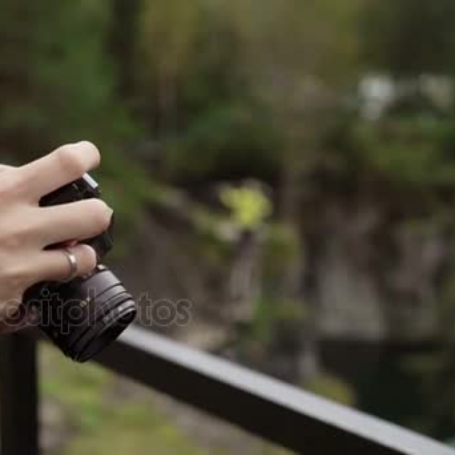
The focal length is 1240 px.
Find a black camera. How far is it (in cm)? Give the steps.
Position in the image: (83, 296)
Endpoints: (80, 178), (84, 361)
Apparent span = √((84 - 80)² + (361 - 178)²) = 183 px
Physical span ≈ 11.5 cm
Distance = focal length · physical span / apparent span = 1240 · 11.5 / 183 = 77.9 cm
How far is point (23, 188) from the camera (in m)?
0.751
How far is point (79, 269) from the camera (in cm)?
76.8
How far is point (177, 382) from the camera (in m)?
1.110
